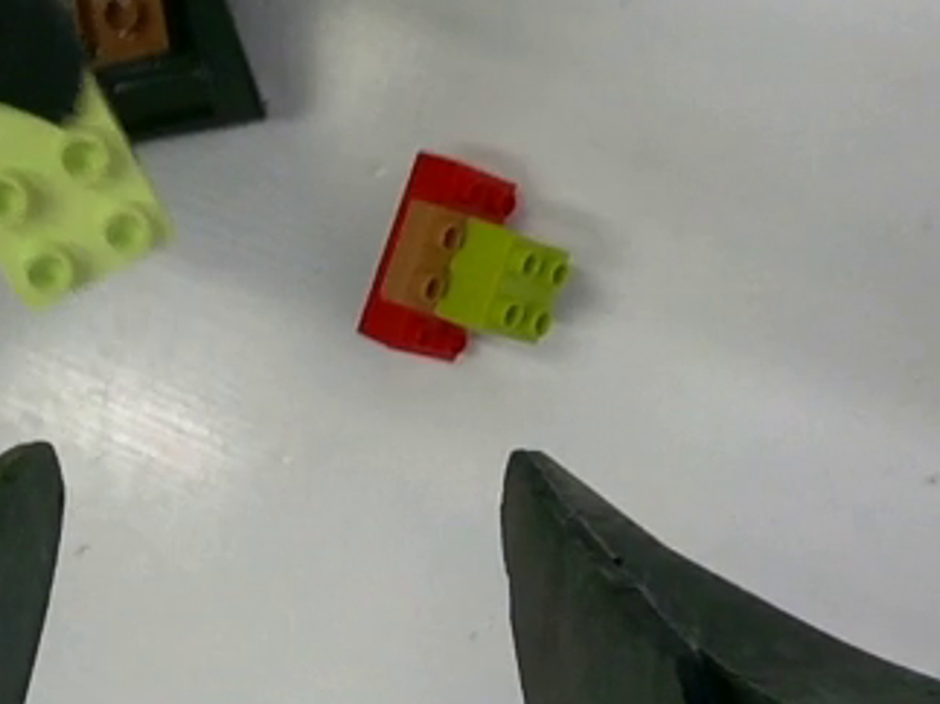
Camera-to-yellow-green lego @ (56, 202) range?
203 mm.
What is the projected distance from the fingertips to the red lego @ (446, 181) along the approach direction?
188 mm.
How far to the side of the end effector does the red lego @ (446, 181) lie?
Right: 45 mm.
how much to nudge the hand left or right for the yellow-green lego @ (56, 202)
Left: 41 mm.
